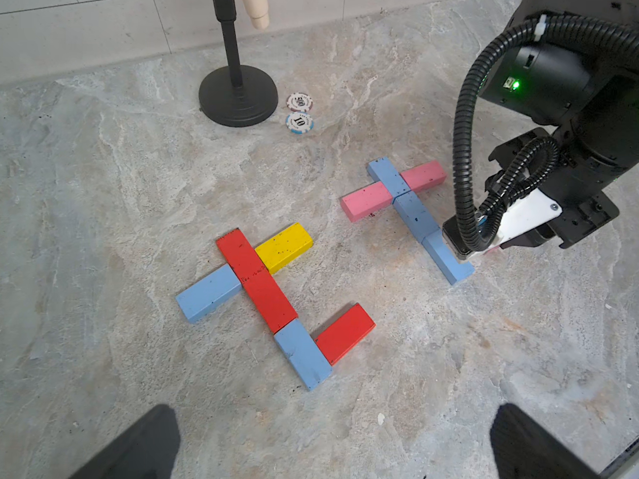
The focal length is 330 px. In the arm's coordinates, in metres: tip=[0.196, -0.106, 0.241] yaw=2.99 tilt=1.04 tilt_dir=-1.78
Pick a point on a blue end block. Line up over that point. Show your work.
Blue end block: pixel (302, 351)
Going straight down, the gripper lands at: (309, 437)
Error right in the image ≈ -0.010 m
Error up in the image ≈ 0.066 m
Image right, in the arm's axes = (cos(yaw), sin(yaw)) = (cos(2.99), sin(2.99)) = (-0.989, 0.151)
Image up, in the arm's axes = (-sin(yaw), cos(yaw)) = (-0.151, -0.989)
Move = error right * image right + error up * image up = -0.010 * (-0.989, 0.151) + 0.066 * (-0.151, -0.989) = (0.000, -0.067) m
Goal = tip + move = (0.196, -0.106) + (0.000, -0.067) = (0.196, -0.173) m
Distance to move = sqrt(0.000^2 + (-0.067)^2) = 0.067 m
Already lined up (within 0.02 m)? 0.067 >= 0.02, so no
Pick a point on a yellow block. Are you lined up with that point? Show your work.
Yellow block: pixel (292, 242)
Going straight down, the gripper lands at: (309, 437)
Error right in the image ≈ -0.028 m
Error up in the image ≈ 0.177 m
Image right, in the arm's axes = (cos(yaw), sin(yaw)) = (cos(2.99), sin(2.99)) = (-0.989, 0.151)
Image up, in the arm's axes = (-sin(yaw), cos(yaw)) = (-0.151, -0.989)
Move = error right * image right + error up * image up = -0.028 * (-0.989, 0.151) + 0.177 * (-0.151, -0.989) = (0.001, -0.179) m
Goal = tip + move = (0.196, -0.106) + (0.001, -0.179) = (0.197, -0.285) m
Distance to move = sqrt(0.001^2 + (-0.179)^2) = 0.179 m
Lined up (within 0.02 m)? 0.179 >= 0.02, so no
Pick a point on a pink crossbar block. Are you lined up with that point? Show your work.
Pink crossbar block: pixel (423, 177)
Going straight down, the gripper lands at: (309, 437)
Error right in the image ≈ 0.141 m
Error up in the image ≈ 0.281 m
Image right, in the arm's axes = (cos(yaw), sin(yaw)) = (cos(2.99), sin(2.99)) = (-0.989, 0.151)
Image up, in the arm's axes = (-sin(yaw), cos(yaw)) = (-0.151, -0.989)
Move = error right * image right + error up * image up = 0.141 * (-0.989, 0.151) + 0.281 * (-0.151, -0.989) = (-0.182, -0.257) m
Goal = tip + move = (0.196, -0.106) + (-0.182, -0.257) = (0.014, -0.363) m
Distance to move = sqrt((-0.182)^2 + (-0.257)^2) = 0.315 m
Lined up (within 0.02 m)? 0.315 >= 0.02, so no
